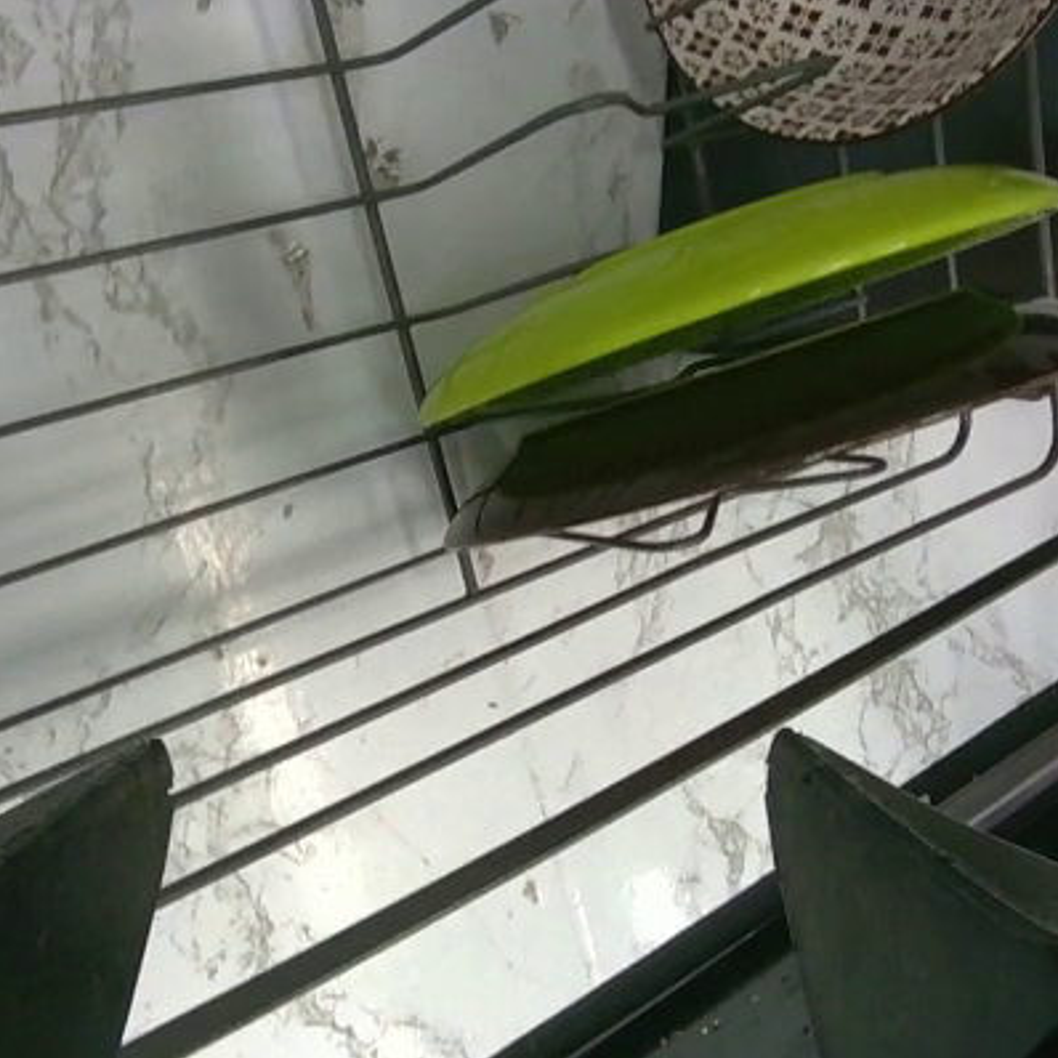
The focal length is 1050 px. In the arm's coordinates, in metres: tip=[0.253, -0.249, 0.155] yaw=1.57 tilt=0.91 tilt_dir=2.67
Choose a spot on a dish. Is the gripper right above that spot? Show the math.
Dish: pixel (737, 426)
Where the gripper would land: (198, 661)
Offset right in the image ≈ 0.069 m
Offset up in the image ≈ 0.052 m
Image right, in the arm's axes = (cos(yaw), sin(yaw)) = (cos(1.57), sin(1.57)) = (0.001, 1.000)
Image up, in the arm's axes = (-sin(yaw), cos(yaw)) = (-1.000, 0.001)
Move = offset right · image right + offset up · image up = 0.069 · (0.001, 1.000) + 0.052 · (-1.000, 0.001) = (-0.052, 0.069) m
Goal = tip + move = (0.253, -0.249) + (-0.052, 0.069) = (0.201, -0.180) m
Length of the move = √((-0.052)² + 0.069²) = 0.086 m
Lined up (within 0.02 m)? 0.086 ≥ 0.02, so no
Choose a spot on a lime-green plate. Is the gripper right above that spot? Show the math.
Lime-green plate: pixel (766, 259)
Where the gripper would land: (198, 661)
Offset right in the image ≈ 0.064 m
Offset up in the image ≈ 0.079 m
Image right, in the arm's axes = (cos(yaw), sin(yaw)) = (cos(1.57), sin(1.57)) = (0.001, 1.000)
Image up, in the arm's axes = (-sin(yaw), cos(yaw)) = (-1.000, 0.001)
Move = offset right · image right + offset up · image up = 0.064 · (0.001, 1.000) + 0.079 · (-1.000, 0.001) = (-0.079, 0.064) m
Goal = tip + move = (0.253, -0.249) + (-0.079, 0.064) = (0.174, -0.185) m
Length of the move = √((-0.079)² + 0.064²) = 0.102 m
Lined up (within 0.02 m)? 0.102 ≥ 0.02, so no
